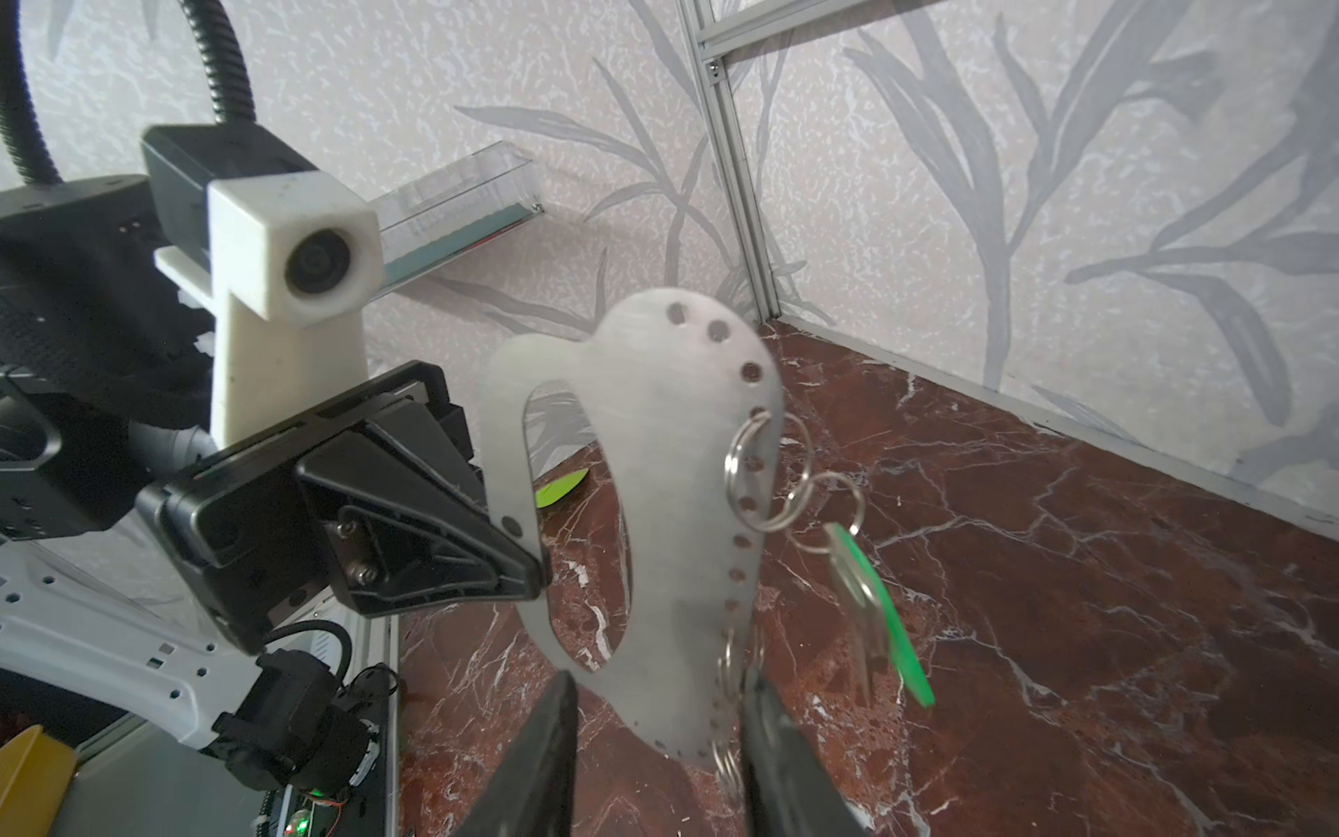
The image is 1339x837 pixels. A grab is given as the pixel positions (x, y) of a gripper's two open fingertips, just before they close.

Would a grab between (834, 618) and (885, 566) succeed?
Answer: Yes

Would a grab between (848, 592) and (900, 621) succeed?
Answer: No

